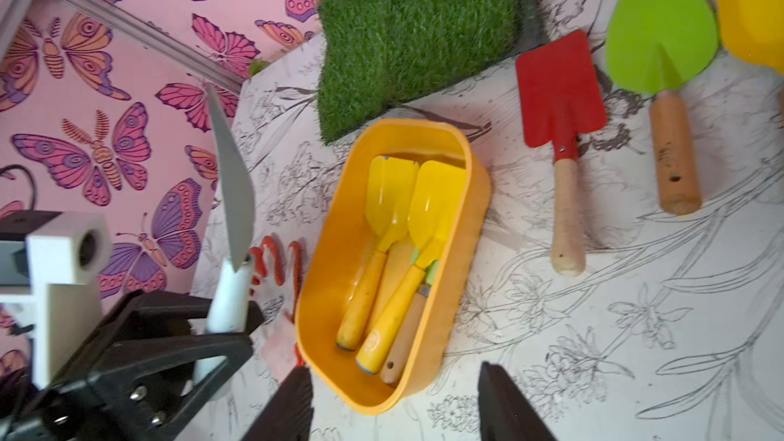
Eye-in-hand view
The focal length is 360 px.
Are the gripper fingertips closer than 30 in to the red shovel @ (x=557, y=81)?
Yep.
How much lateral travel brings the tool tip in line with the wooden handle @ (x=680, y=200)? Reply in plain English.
6.9 in to the right to line up with the wooden handle @ (x=680, y=200).
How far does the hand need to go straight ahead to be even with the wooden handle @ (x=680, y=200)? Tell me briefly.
5.2 in more.
